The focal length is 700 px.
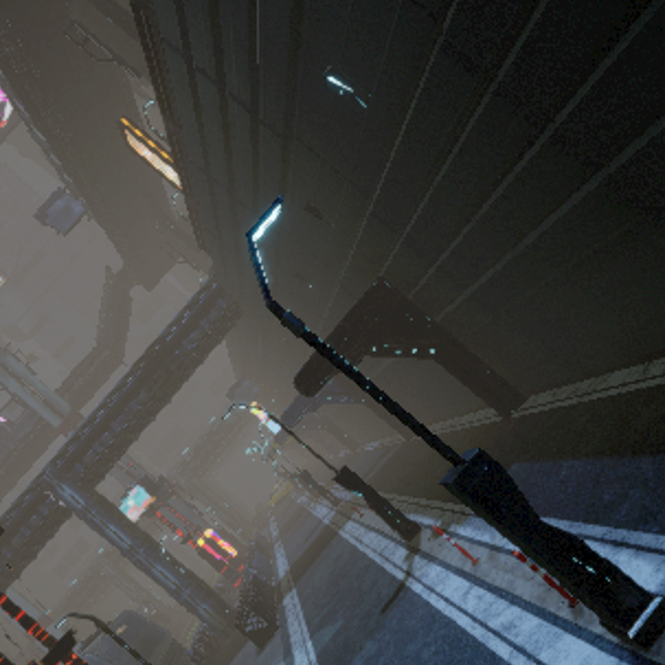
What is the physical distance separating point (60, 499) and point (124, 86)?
22.4 meters

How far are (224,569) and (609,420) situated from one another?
32.7 meters

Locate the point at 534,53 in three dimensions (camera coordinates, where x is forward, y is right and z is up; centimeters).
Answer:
(909, 236, 323)

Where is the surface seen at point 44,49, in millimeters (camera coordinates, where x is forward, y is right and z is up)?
(31896, -12683, 12199)

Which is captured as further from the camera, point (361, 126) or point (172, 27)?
point (172, 27)

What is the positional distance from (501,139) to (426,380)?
14.4m

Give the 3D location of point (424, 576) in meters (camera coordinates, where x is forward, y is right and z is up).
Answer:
(14.29, 1.92, -5.12)

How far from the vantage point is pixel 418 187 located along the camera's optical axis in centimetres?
1362

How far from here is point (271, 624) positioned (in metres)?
23.4

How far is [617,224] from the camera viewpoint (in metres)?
10.5

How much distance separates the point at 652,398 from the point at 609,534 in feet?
10.4

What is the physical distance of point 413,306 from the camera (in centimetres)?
1848

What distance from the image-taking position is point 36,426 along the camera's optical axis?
56530mm

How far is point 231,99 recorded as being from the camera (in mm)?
16296

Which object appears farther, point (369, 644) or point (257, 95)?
point (257, 95)

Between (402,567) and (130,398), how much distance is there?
2131cm

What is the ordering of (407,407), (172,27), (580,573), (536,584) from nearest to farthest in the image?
(580,573) → (536,584) → (172,27) → (407,407)

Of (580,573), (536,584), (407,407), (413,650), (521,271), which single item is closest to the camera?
(580,573)

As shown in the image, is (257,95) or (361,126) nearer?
(361,126)

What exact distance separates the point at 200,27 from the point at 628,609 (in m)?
12.8

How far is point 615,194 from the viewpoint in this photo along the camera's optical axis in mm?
10050

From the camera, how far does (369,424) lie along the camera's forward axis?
131 ft

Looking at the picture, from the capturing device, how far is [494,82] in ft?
33.4
